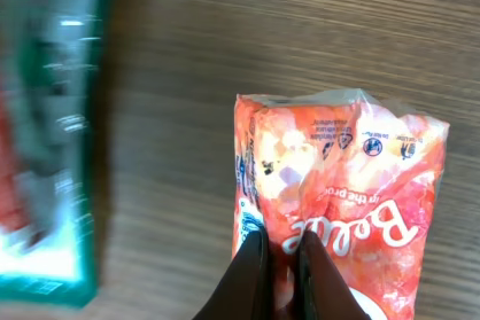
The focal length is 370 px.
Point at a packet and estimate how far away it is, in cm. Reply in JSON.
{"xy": [341, 157], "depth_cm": 9.7}
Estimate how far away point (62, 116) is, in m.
0.174
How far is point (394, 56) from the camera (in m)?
0.167
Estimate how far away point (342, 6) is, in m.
0.166
